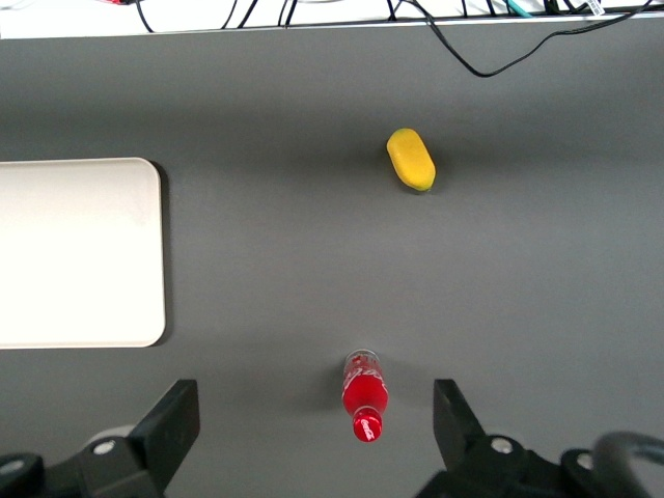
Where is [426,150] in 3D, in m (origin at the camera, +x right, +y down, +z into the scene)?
(0.124, -0.136, 0.549)

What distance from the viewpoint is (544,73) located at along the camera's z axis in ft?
1.78

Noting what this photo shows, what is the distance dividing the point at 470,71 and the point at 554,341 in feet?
1.28

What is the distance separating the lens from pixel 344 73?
0.55 metres

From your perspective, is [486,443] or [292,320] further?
[292,320]

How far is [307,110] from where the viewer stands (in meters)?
0.55

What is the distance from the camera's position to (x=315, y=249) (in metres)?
0.56

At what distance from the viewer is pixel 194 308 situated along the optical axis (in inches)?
22.19

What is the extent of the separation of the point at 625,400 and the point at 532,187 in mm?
324

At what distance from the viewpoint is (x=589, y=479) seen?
0.272 feet

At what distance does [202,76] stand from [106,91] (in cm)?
14.0

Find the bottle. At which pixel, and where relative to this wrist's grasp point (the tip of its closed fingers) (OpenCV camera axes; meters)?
(365, 396), offset (0.039, 0.099, 0.257)

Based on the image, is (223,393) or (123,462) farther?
(223,393)

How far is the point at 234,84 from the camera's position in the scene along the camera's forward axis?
55.5cm

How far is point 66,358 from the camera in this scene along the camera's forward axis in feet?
1.87

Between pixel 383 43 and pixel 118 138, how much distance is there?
1.293 feet

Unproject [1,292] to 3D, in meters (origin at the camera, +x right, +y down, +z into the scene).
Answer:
(-0.484, 0.062, 0.571)
